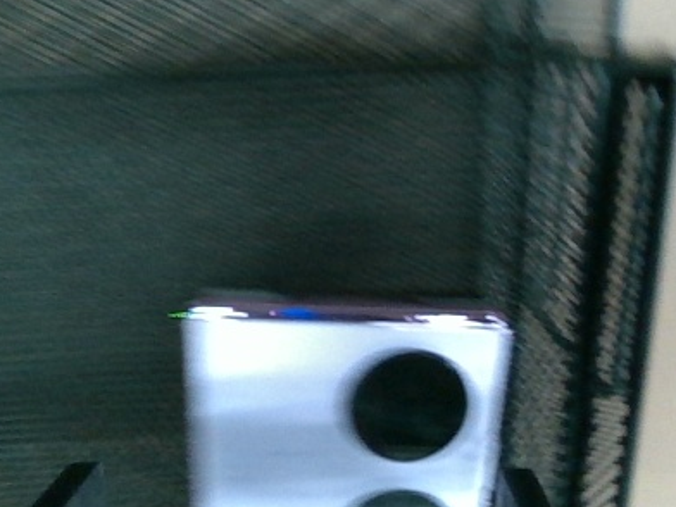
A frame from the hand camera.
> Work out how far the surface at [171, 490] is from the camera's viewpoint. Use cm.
Around 34.6 centimetres.
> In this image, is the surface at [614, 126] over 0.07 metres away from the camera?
Yes.
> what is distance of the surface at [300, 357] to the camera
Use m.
Around 0.161 metres.
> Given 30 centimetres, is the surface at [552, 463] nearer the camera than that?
Yes.
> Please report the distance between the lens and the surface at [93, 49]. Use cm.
Around 27.0 centimetres.
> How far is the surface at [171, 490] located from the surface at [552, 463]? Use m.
Around 0.209 metres.
